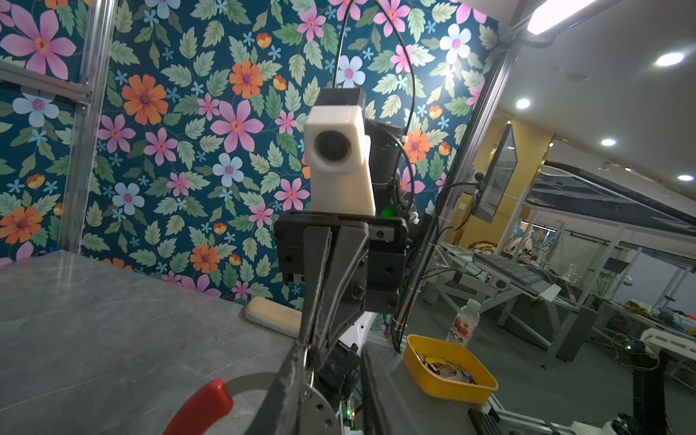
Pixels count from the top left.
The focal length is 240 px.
Compared with the bright ceiling light strip @ <549, 14>, does the bottle @ <467, 318> need the focus ring turned more toward infinity? yes
Flicking between left and right images of a stereo camera here, which would appear to jump more: the bright ceiling light strip @ <549, 14> or the bottle @ <467, 318>? the bright ceiling light strip
Relative to the bright ceiling light strip @ <549, 14>, is steering to the left a move away from or toward it? away from
Using the usual image convention with the origin at the top-left corner, which has a smaller row index: the bottle @ <467, 318> or the bright ceiling light strip @ <549, 14>? the bright ceiling light strip
If I push the bright ceiling light strip @ <549, 14> from its left side, will it move away from the centre or toward the centre of the photo? away from the centre
